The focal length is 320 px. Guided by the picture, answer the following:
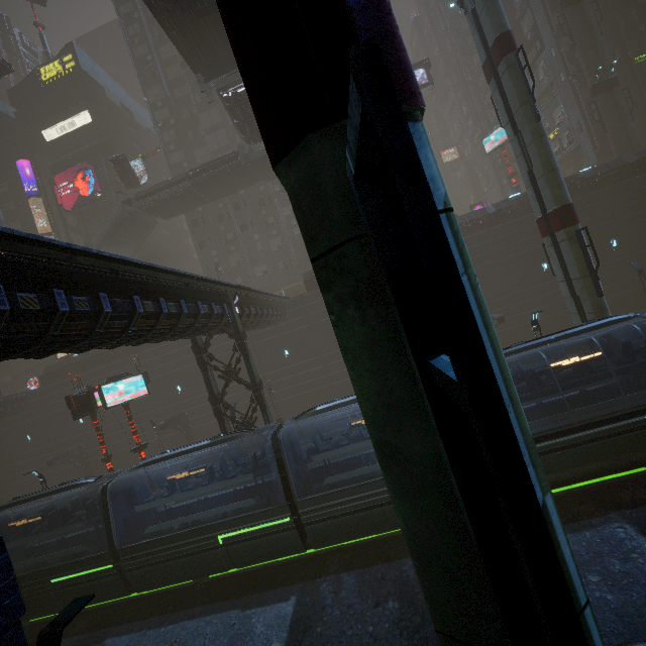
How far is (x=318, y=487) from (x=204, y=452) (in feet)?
19.2

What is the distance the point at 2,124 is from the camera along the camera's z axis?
46.4 metres

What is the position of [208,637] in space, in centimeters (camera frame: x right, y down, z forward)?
(-419, 1151, 1182)

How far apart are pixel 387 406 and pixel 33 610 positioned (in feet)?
74.6

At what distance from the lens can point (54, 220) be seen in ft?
152

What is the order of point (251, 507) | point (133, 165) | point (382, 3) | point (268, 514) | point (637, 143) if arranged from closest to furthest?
1. point (382, 3)
2. point (268, 514)
3. point (251, 507)
4. point (637, 143)
5. point (133, 165)

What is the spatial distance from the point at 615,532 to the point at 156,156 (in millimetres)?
71612

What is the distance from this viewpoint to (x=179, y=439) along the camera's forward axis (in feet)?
107

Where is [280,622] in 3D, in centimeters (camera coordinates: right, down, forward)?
(-152, 1060, 1144)

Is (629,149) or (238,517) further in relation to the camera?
(629,149)

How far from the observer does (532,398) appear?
1194 cm

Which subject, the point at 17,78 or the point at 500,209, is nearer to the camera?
the point at 500,209

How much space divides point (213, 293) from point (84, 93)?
50.9m

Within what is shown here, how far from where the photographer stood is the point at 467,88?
5269 centimetres

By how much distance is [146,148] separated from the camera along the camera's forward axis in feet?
181

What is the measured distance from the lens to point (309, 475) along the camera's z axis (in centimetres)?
1559

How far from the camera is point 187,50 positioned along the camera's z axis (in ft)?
72.3

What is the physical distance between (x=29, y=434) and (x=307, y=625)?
39.4 metres

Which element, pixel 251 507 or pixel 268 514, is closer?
pixel 268 514

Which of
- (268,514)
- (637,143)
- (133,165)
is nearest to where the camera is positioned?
(268,514)

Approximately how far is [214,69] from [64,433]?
3783cm

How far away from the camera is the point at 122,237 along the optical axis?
3566 cm

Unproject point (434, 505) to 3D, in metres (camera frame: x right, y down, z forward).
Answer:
(0.52, 0.85, 1.51)
